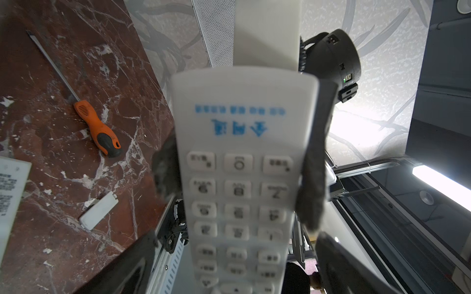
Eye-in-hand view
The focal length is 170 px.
If the orange-and-black screwdriver at x=103, y=136 is dragged toward the white plastic remote at x=244, y=109, which side of the orange-and-black screwdriver at x=103, y=136 trails, left or right?
(a) right
(b) left
b
If air were blown at the orange-and-black screwdriver at x=103, y=136 from the photo's middle outward, which way would the orange-and-black screwdriver at x=103, y=136 be pushed, left or right?
(a) right
(b) left
b
